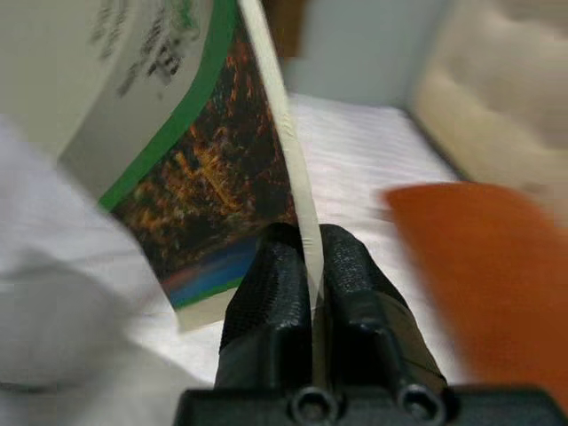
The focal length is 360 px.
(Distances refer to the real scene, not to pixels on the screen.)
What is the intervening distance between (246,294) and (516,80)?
912 mm

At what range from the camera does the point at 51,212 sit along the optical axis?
432 mm

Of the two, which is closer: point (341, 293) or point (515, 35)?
point (341, 293)

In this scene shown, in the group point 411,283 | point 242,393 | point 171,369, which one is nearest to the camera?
point 242,393

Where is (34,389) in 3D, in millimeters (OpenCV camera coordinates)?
(-179, 129, 259)

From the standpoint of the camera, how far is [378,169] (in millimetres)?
770

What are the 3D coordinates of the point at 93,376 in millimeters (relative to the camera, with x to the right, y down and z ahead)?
(-159, 140, 300)

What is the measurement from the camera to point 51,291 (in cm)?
29.6

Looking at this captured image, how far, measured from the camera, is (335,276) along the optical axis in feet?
0.222

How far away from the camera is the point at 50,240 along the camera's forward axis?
1.300 feet

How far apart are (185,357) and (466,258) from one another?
343 millimetres

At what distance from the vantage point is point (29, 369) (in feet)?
0.842

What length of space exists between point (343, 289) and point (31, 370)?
0.950ft

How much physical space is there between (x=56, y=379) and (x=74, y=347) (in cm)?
2.3

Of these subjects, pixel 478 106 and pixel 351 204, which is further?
pixel 478 106

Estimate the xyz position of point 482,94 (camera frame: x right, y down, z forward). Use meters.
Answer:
(0.440, -0.255, 0.793)

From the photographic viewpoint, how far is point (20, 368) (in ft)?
0.832

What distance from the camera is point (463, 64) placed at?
0.829 meters

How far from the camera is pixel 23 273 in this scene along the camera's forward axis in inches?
12.11

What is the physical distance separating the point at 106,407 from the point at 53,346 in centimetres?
6.9

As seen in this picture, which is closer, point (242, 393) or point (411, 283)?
point (242, 393)

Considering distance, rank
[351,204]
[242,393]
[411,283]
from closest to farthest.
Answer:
[242,393] < [411,283] < [351,204]

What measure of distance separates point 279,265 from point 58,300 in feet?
0.961
